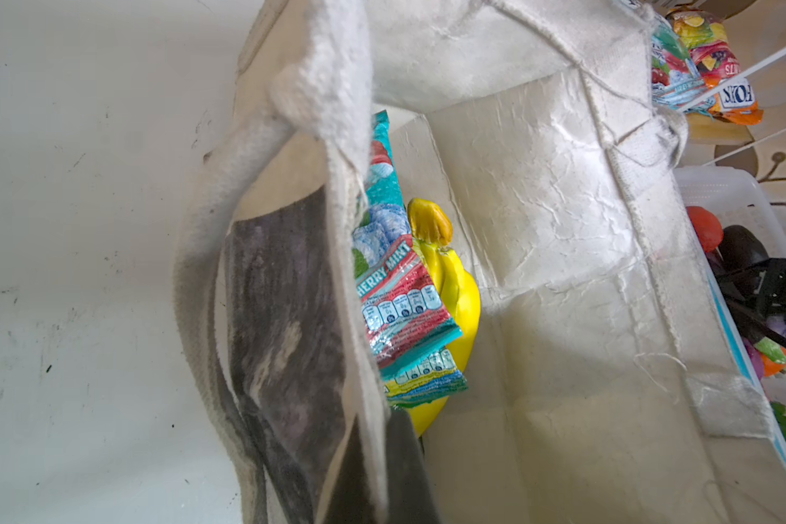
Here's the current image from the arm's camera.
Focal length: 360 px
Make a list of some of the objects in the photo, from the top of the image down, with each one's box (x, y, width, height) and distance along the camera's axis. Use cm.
1. orange candy bag: [667, 9, 96, 116]; 43.1 cm
2. yellow toy banana: [408, 199, 73, 237]; 26.3 cm
3. teal candy bag: [386, 348, 81, 60]; 21.6 cm

